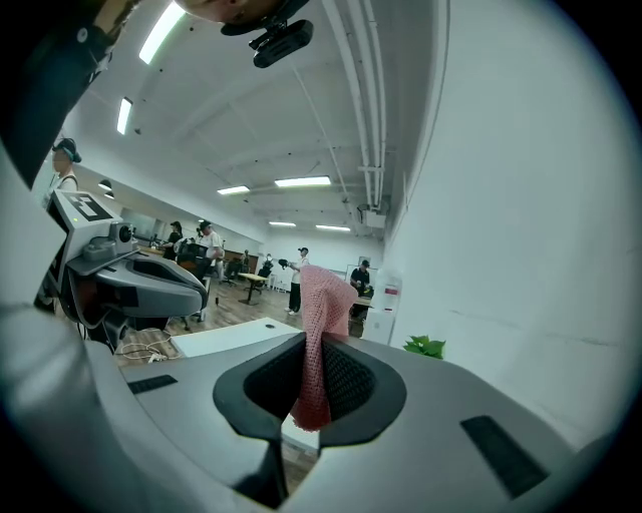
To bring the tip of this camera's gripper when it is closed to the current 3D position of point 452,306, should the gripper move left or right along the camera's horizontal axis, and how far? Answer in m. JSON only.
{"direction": "right", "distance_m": 0.525}

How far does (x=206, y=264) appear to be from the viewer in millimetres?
1853

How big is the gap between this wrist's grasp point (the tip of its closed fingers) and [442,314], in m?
0.708

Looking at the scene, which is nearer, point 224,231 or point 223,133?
point 223,133

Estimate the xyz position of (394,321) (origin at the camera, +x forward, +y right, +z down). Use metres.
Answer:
(1.437, 0.792, 0.652)

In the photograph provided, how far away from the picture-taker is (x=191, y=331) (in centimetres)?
160.3

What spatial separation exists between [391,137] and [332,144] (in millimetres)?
1084

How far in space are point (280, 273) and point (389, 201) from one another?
424.3cm

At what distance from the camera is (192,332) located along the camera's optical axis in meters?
1.588

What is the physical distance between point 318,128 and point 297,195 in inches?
92.09

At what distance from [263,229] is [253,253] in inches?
43.39

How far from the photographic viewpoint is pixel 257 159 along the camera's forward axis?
3200mm

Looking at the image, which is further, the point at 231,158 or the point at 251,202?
the point at 251,202

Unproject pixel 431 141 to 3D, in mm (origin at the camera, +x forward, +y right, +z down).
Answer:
(771, 795, -827)

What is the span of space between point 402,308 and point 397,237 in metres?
1.445

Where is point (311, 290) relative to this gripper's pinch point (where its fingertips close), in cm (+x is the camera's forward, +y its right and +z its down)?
(1.1, 0.1, -2.9)

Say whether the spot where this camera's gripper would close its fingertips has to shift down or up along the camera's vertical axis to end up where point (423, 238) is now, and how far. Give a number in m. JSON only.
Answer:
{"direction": "up", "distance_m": 0.199}

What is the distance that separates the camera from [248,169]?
359.3 cm

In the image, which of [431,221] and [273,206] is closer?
[431,221]

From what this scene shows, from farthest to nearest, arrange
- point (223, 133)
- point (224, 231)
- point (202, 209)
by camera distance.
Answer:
1. point (224, 231)
2. point (202, 209)
3. point (223, 133)

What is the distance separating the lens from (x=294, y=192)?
4.275 m

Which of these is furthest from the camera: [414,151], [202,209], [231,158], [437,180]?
[202,209]

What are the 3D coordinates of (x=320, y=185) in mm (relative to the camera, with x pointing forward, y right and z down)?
(3716, 40, -1888)

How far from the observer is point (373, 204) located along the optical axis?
10.395 feet

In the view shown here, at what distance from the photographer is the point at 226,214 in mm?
4808

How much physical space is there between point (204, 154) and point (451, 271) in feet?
17.018

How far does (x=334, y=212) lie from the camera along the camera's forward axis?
515.8cm
